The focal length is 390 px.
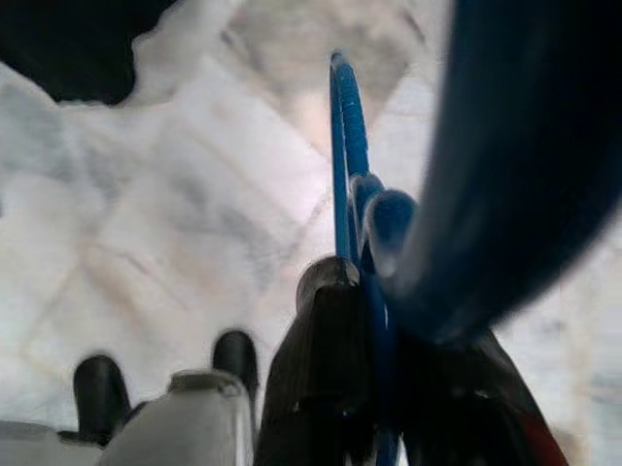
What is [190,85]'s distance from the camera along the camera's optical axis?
2.158 feet

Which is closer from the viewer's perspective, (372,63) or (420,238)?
(420,238)

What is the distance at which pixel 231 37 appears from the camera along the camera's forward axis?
0.669 meters

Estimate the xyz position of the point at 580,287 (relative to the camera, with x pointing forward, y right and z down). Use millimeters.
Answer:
(689, 470, 101)

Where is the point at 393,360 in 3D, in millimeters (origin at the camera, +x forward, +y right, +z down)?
(71, 15, 24)

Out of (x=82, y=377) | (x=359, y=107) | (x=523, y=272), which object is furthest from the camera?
(x=82, y=377)

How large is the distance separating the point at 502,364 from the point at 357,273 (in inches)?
1.25

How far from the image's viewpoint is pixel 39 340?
0.614 meters

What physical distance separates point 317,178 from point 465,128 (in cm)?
60.3

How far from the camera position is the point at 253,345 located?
24.88 inches

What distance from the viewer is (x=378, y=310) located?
7.5cm

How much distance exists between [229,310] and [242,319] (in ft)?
0.084

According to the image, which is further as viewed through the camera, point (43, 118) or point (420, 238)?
point (43, 118)

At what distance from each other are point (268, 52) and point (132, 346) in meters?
0.533

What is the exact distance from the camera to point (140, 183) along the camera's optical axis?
64.2 centimetres

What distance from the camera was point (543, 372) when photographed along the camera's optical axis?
675 millimetres

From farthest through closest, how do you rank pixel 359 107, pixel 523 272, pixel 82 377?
pixel 82 377 > pixel 359 107 > pixel 523 272

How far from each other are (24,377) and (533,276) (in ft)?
2.497

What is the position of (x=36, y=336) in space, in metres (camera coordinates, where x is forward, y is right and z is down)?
(0.614, -0.433, 0.167)

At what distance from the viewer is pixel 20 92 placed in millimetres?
638

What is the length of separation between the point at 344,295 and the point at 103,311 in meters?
0.656

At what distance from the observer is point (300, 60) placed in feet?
2.215
